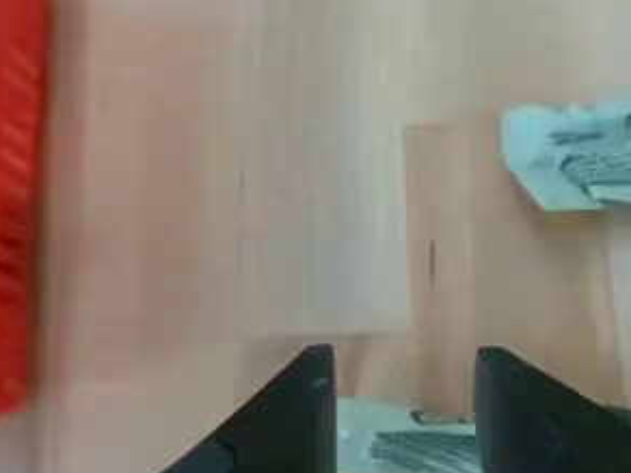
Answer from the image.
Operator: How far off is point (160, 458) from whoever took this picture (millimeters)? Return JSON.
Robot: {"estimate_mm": 167}
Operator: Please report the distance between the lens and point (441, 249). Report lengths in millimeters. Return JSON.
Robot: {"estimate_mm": 158}
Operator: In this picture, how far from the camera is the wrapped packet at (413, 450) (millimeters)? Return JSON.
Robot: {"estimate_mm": 150}
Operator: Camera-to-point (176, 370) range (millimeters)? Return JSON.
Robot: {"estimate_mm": 171}
